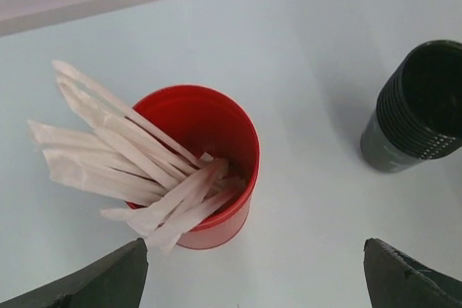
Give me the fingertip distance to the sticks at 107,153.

14.5 centimeters

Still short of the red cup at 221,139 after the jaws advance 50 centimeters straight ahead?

no

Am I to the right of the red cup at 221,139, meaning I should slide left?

yes

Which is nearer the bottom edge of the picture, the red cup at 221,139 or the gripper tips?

the gripper tips

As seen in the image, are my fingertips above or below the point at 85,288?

above

